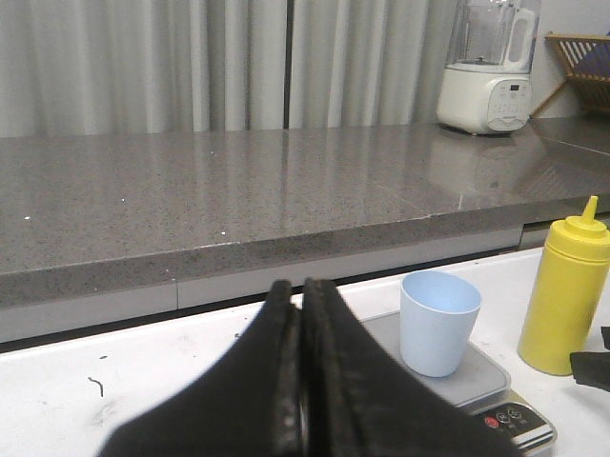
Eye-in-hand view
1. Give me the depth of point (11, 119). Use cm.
101
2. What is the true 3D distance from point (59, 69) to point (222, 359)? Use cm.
114
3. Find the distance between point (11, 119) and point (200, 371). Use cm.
81
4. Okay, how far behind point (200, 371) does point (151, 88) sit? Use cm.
59
